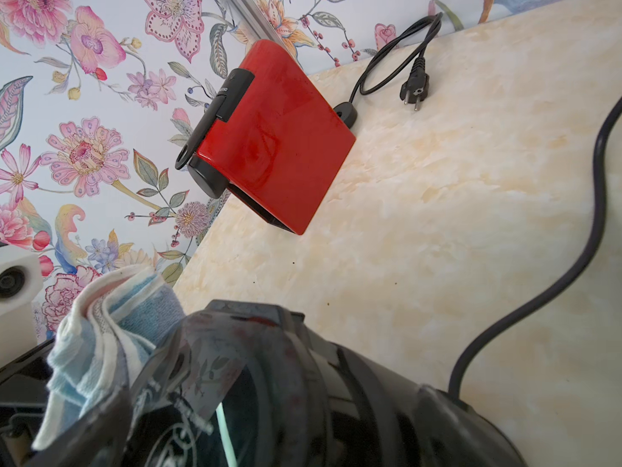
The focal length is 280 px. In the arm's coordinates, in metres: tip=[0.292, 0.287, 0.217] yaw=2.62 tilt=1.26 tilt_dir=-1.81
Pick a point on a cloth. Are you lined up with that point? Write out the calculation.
Cloth: at (116, 324)
Where the gripper would land, going straight down: (274, 406)
Gap right in the image ≈ -0.079 m
Gap up in the image ≈ 0.040 m
Image right, in the arm's axes = (cos(yaw), sin(yaw)) = (cos(2.62), sin(2.62)) = (-0.867, 0.498)
Image up, in the arm's axes = (-sin(yaw), cos(yaw)) = (-0.498, -0.867)
Move = gap right × image right + gap up × image up = -0.079 × (-0.867, 0.498) + 0.040 × (-0.498, -0.867) = (0.049, -0.074) m
Goal = tip + move = (0.292, 0.287) + (0.049, -0.074) = (0.341, 0.213) m
Distance to move = √(0.049² + (-0.074)²) = 0.089 m
Lined up (within 0.02 m)? 0.089 ≥ 0.02, so no
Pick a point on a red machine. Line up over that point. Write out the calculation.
Red machine: at (269, 144)
Where the gripper would land, going straight down: (274, 406)
Gap right in the image ≈ -0.085 m
Gap up in the image ≈ 0.336 m
Image right, in the arm's axes = (cos(yaw), sin(yaw)) = (cos(2.62), sin(2.62)) = (-0.867, 0.498)
Image up, in the arm's axes = (-sin(yaw), cos(yaw)) = (-0.498, -0.867)
Move = gap right × image right + gap up × image up = -0.085 × (-0.867, 0.498) + 0.336 × (-0.498, -0.867) = (-0.094, -0.334) m
Goal = tip + move = (0.292, 0.287) + (-0.094, -0.334) = (0.198, -0.047) m
Distance to move = √((-0.094)² + (-0.334)²) = 0.347 m
Lined up already (within 0.02 m)? 0.347 ≥ 0.02, so no
